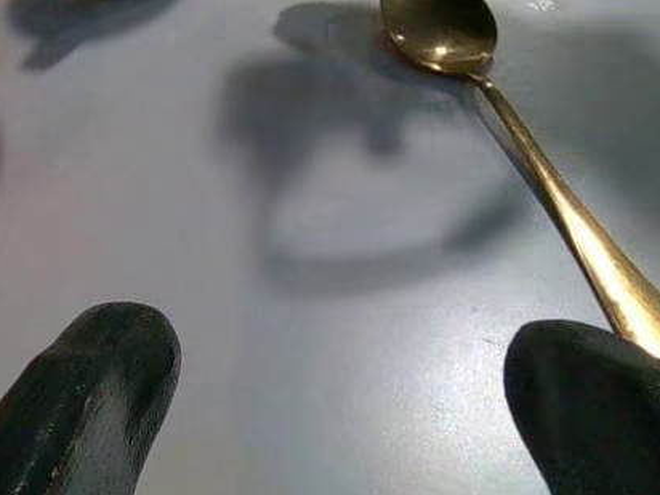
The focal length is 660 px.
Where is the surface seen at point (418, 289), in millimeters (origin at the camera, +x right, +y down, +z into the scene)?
(24, 12, 181)

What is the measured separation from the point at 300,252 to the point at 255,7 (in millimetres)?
132

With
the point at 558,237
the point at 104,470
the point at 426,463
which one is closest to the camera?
the point at 104,470

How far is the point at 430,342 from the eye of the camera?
172mm

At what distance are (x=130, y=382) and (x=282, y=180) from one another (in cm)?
13.4

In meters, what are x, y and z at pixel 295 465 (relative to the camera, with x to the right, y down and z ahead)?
(-0.008, 0.051, 0.150)

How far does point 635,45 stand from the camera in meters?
0.25

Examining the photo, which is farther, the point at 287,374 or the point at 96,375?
the point at 287,374

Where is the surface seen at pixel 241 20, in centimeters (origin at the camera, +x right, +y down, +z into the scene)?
(-3.6, -9.2, 26.7)

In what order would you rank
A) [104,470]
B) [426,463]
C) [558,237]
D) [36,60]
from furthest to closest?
[36,60], [558,237], [426,463], [104,470]

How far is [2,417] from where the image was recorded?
0.06 m

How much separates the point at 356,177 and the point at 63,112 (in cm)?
11.3

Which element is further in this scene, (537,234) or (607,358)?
(537,234)

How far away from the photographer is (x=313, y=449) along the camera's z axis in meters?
0.15

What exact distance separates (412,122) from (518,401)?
5.51 inches

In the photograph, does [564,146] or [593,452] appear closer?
[593,452]

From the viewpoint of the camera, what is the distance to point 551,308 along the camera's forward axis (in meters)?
0.18

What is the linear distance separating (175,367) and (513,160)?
0.486ft

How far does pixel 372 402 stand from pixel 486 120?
4.37 inches

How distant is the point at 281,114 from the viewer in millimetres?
229

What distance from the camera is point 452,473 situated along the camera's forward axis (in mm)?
149

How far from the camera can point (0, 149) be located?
0.22 m

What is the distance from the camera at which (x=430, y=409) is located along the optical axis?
0.523ft
